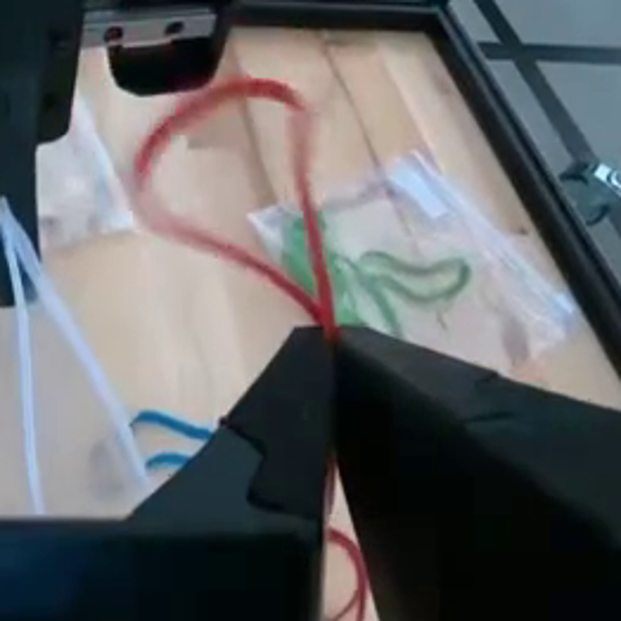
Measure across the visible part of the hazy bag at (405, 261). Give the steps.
Physical size ≈ 15.3 cm
Edge pixels: (332, 193), (518, 365)
Size in the image = √((518 − 332)² + (365 − 193)²) = 253 px
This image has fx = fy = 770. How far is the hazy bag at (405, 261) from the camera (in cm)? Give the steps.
Distance from the camera = focal length × physical size / size in the image = 770 × 15.3 / 253 = 46.6 cm
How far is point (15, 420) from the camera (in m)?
0.36
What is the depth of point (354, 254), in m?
0.47
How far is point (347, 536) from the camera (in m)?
0.36
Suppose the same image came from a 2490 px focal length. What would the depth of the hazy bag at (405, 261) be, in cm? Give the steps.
Distance from the camera = focal length × physical size / size in the image = 2490 × 15.3 / 253 = 150.6 cm
